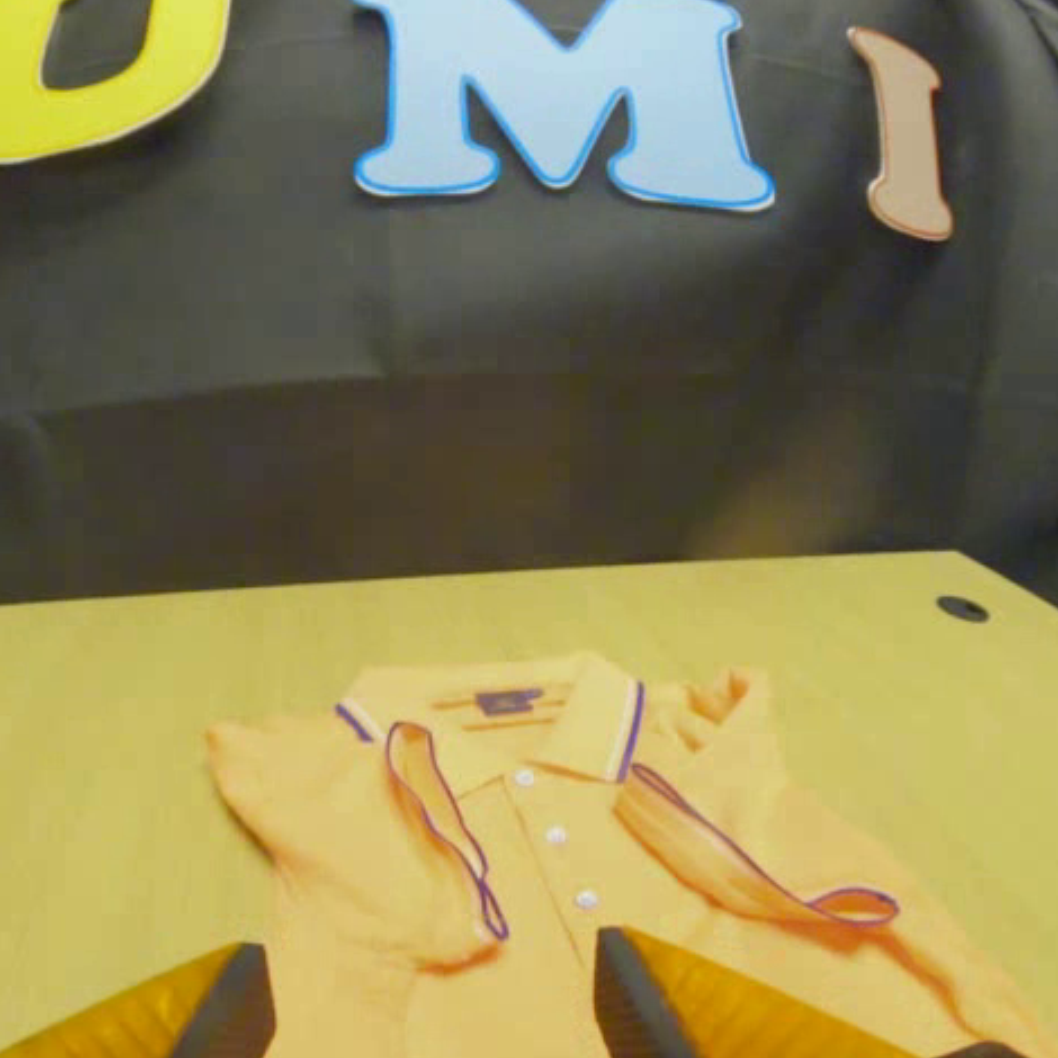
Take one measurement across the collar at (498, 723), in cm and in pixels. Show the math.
Actual size ≈ 16.4 cm
Edge pixels: (356, 733), (643, 713)
Size in the image = √((643 − 356)² + (733 − 713)²) = 288 px
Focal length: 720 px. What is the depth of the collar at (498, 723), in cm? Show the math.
Distance from the camera = focal length × actual size / size in the image = 720 × 16.4 / 288 = 41.0 cm
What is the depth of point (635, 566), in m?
0.665
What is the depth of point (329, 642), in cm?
51.3
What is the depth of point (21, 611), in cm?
56.9
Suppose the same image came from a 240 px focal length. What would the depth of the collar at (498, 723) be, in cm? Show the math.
Distance from the camera = focal length × actual size / size in the image = 240 × 16.4 / 288 = 13.7 cm
